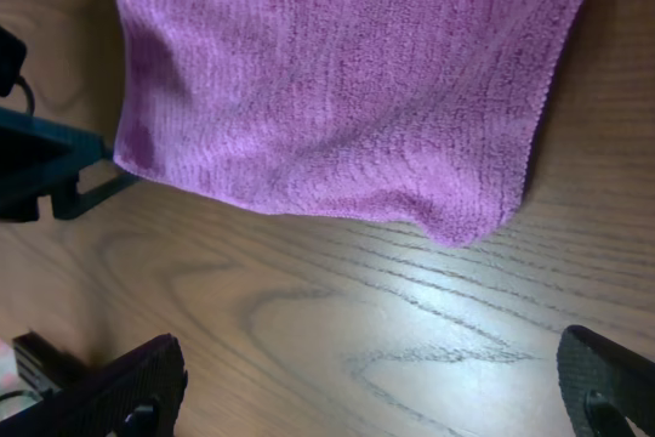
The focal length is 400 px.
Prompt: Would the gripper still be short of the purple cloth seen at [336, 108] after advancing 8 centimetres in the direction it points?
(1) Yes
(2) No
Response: 1

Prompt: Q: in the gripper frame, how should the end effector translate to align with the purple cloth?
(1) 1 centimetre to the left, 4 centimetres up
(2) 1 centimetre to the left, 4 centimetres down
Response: 1

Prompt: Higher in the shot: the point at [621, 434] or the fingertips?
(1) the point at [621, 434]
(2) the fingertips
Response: 2

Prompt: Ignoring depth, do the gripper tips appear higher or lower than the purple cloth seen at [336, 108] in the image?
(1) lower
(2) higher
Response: 1

